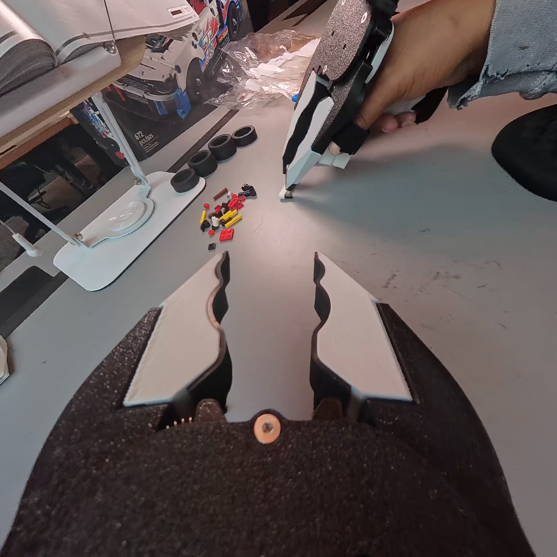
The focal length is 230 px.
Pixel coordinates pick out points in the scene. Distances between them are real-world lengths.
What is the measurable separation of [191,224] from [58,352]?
202 mm

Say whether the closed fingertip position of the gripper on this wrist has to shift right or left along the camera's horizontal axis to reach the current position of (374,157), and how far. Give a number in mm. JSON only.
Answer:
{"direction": "right", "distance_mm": 118}

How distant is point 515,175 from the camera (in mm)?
209

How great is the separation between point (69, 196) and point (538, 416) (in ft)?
9.76

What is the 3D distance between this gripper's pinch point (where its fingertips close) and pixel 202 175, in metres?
0.30

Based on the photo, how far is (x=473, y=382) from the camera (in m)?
0.14

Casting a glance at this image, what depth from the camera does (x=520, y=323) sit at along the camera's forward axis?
0.15m

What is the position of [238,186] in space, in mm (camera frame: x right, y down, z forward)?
(-58, -133, 336)

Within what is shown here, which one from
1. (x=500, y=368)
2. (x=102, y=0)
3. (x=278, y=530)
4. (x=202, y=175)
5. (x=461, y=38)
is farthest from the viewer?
(x=202, y=175)

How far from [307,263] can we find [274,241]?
5.1 cm

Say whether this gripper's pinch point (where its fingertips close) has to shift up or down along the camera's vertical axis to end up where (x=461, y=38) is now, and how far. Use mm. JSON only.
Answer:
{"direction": "up", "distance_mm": 163}

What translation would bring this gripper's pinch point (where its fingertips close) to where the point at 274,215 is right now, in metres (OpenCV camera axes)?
(-0.005, -0.061, 0.126)

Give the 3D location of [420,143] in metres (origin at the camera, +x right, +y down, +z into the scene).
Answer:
(0.169, -0.161, 0.277)

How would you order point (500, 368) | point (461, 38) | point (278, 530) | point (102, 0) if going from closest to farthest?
1. point (278, 530)
2. point (500, 368)
3. point (461, 38)
4. point (102, 0)

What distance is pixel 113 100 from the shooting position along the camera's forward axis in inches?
16.42

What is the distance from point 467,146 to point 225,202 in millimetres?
288

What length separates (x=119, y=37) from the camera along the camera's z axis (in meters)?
0.25

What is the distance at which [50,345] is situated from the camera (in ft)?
0.85

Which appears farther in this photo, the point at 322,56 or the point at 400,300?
the point at 322,56

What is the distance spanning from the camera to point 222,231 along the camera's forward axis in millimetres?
280

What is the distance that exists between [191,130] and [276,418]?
2.017 feet

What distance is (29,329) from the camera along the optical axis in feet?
0.93

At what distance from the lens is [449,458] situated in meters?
0.05

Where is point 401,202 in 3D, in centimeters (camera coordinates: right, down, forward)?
(12.3, -7.7, 23.5)

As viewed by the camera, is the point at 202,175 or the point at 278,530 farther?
the point at 202,175

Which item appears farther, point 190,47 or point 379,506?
point 190,47

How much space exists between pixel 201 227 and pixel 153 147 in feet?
1.10
